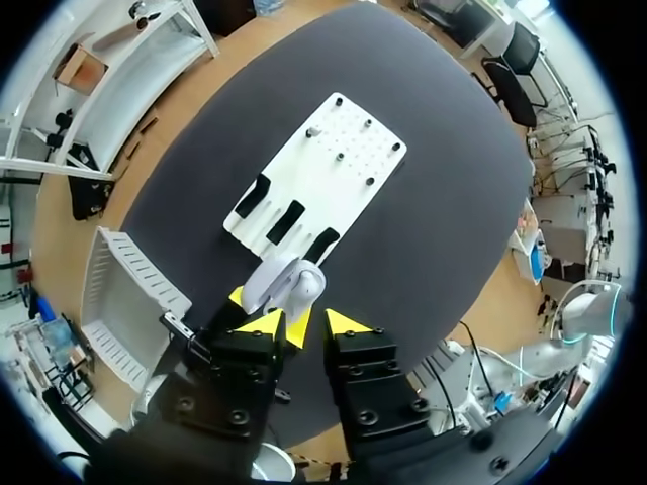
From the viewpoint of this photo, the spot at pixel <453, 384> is 369 millimeters away.
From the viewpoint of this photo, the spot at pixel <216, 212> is 323 millimeters away.
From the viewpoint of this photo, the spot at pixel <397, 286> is 343 millimeters away.
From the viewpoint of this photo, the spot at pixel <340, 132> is 314 millimeters away.
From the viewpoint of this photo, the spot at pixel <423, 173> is 331 millimeters away.
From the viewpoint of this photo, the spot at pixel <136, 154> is 990 millimeters away.
